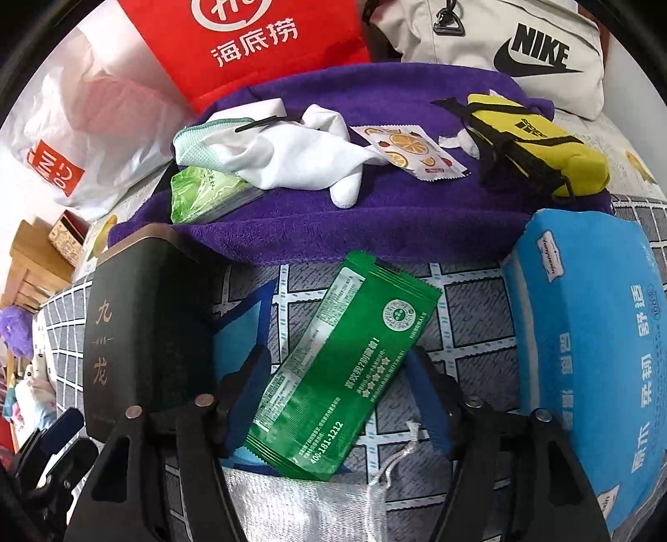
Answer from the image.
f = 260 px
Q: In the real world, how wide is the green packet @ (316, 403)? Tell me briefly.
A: The green packet @ (316, 403) is roughly 4.9 cm across.
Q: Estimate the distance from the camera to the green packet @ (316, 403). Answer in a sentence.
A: The camera sees the green packet @ (316, 403) at a depth of 11.6 cm.
